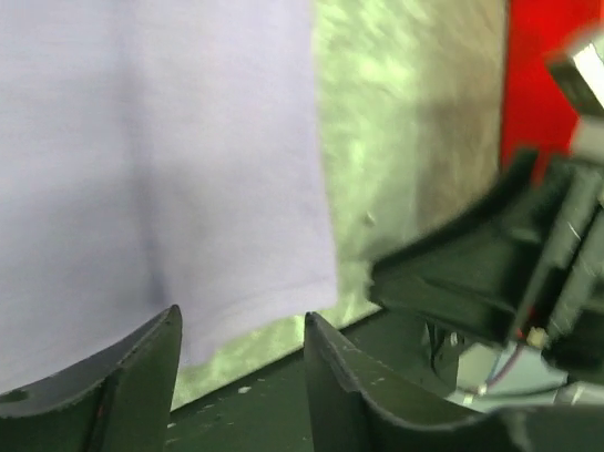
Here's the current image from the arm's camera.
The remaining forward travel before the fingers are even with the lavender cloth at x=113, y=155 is 3.3 inches.
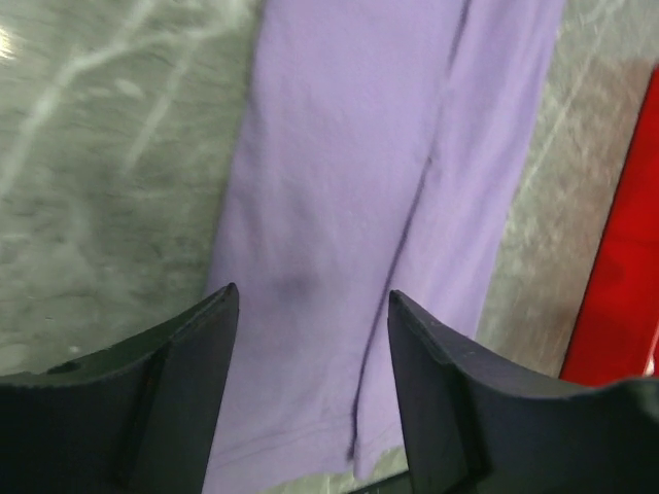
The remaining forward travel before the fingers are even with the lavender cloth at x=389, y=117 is 4.5 inches.
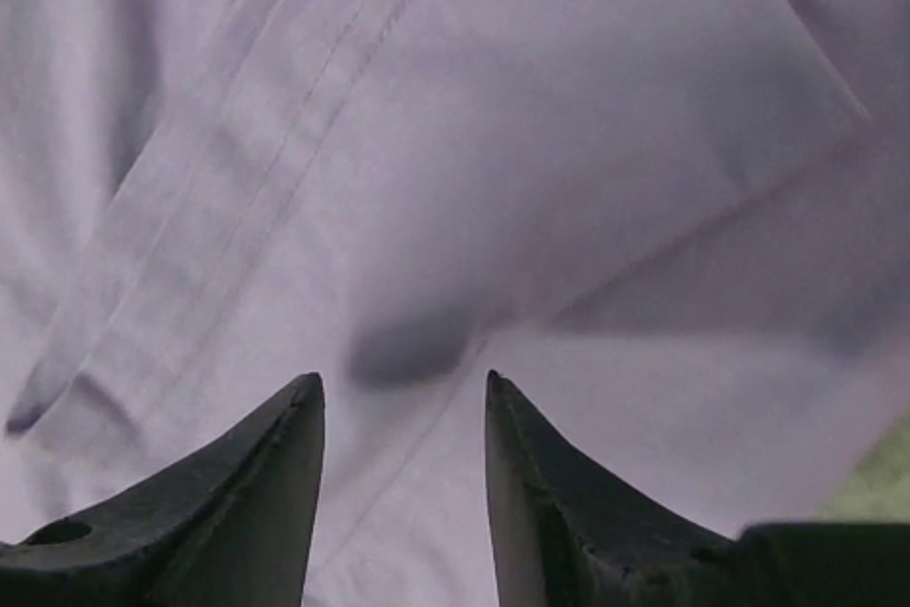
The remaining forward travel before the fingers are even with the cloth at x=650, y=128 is 1.6 inches.
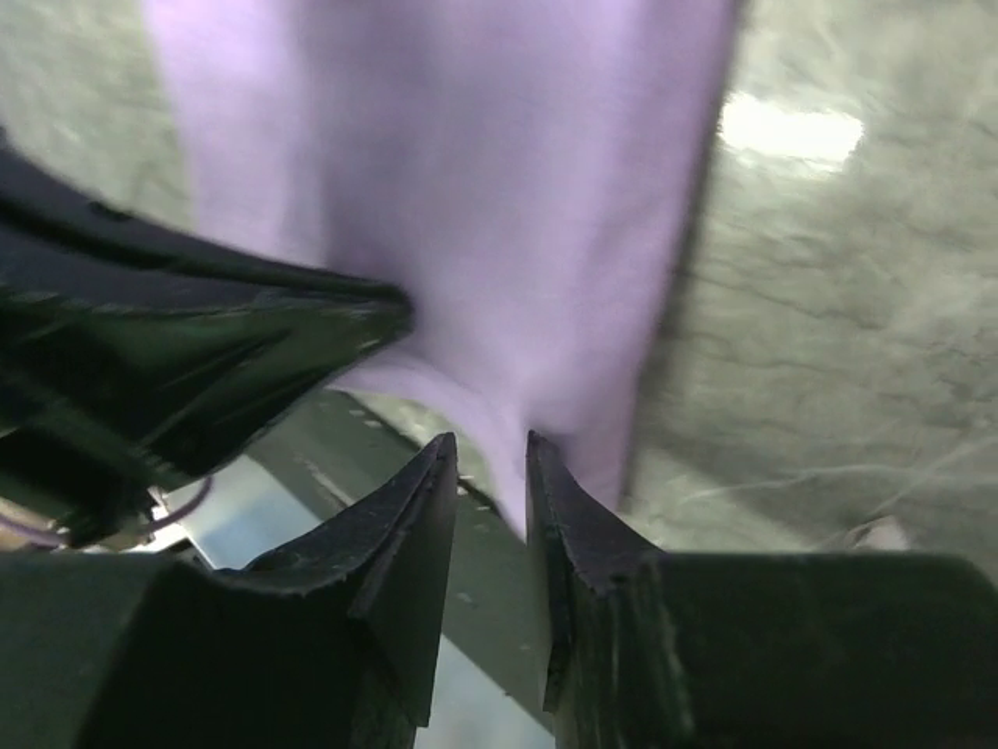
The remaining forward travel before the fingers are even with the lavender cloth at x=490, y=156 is 1.9 inches.
